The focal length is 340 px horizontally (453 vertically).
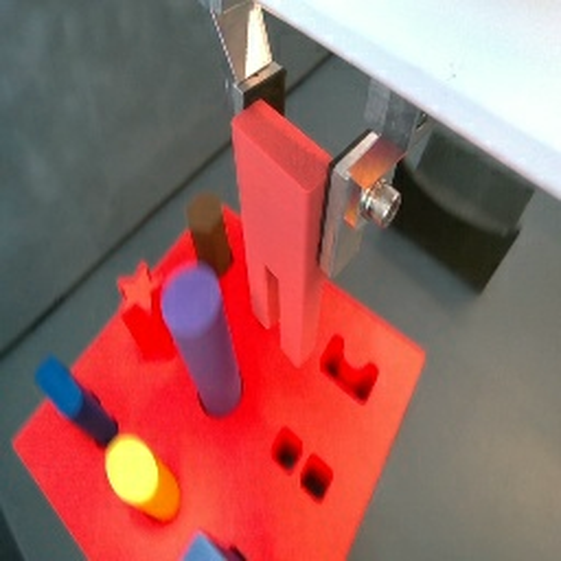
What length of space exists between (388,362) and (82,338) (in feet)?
0.974

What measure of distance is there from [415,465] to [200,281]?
0.721ft

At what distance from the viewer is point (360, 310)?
29.5 centimetres

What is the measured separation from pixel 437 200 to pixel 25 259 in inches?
16.37

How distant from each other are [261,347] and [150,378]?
0.092 metres

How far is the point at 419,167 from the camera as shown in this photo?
425mm

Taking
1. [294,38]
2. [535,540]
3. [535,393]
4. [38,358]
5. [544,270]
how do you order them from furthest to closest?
[294,38] → [544,270] → [38,358] → [535,393] → [535,540]

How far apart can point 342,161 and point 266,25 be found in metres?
0.438

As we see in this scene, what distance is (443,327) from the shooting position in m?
0.341

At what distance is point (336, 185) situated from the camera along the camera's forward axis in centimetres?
11.3

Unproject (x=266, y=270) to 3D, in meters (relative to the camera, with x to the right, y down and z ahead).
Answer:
(-0.004, -0.005, 0.168)

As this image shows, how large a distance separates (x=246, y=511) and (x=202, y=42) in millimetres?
406

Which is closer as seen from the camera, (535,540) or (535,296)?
(535,540)

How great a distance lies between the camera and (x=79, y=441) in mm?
255

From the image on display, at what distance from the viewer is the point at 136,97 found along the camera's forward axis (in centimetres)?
39.5

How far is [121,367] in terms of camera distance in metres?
0.280

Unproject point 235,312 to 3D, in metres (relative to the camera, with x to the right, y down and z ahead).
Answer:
(-0.033, 0.019, 0.298)

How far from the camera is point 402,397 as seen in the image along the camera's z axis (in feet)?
0.859

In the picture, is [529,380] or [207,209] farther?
[529,380]

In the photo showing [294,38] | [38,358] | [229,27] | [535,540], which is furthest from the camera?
[294,38]

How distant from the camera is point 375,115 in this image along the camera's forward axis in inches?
4.42

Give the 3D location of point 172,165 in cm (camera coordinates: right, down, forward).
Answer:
(-12.5, -10.9, 42.1)

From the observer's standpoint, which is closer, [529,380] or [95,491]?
[95,491]
